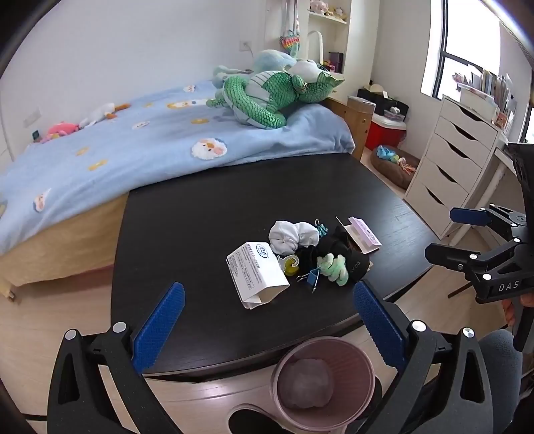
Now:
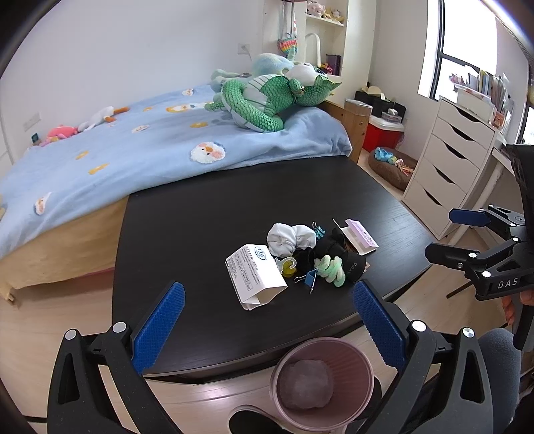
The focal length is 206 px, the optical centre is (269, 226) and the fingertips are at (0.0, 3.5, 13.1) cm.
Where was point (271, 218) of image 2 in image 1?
[272, 215]
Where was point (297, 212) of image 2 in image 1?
[299, 210]
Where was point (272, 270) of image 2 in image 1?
[274, 268]
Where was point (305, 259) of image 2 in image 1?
[308, 257]
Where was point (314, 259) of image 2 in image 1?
[316, 257]
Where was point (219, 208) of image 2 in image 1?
[220, 204]
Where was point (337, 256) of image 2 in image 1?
[340, 254]
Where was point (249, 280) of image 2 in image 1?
[250, 278]
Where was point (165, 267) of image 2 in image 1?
[168, 263]
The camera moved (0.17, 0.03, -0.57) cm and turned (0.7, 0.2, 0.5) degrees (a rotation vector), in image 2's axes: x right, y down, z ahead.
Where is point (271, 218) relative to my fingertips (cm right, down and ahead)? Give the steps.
Match in image 1: (272, 215)
Lens distortion: small
Without the rotation = (272, 215) rotated by (-0.7, -0.2, -0.5) degrees = (271, 218)
Parallax in x = 271 - 271 = 0 px, too small to triangulate
Depth ≈ 35.4 cm
Right of the camera = (x - centre x) · depth / focal length = (271 - 269) · 35.4 / 206 = 0.3 cm
Down from the camera = (y - centre y) · depth / focal length = (218 - 226) · 35.4 / 206 = -1.4 cm
Offset = (right, down, depth) - fingertips = (0.3, -1.4, 35.4) - (0.0, 3.5, 13.1) = (0.3, -4.9, 22.3) cm
Would the fingertips close on that exact spot? no
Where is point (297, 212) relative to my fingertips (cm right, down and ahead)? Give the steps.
Match in image 1: (299, 210)
Lens distortion: small
Without the rotation = (299, 210) rotated by (-0.7, -0.2, -0.5) degrees = (298, 212)
Parallax in x = 298 - 297 = 1 px, too small to triangulate
Depth ≈ 36.6 cm
Right of the camera ≈ 5.1 cm
Down from the camera ≈ -2.4 cm
Offset = (right, down, depth) - fingertips = (5.1, -2.4, 36.6) - (0.0, 3.5, 13.1) = (5.1, -5.9, 23.5) cm
Would the fingertips close on that exact spot? no
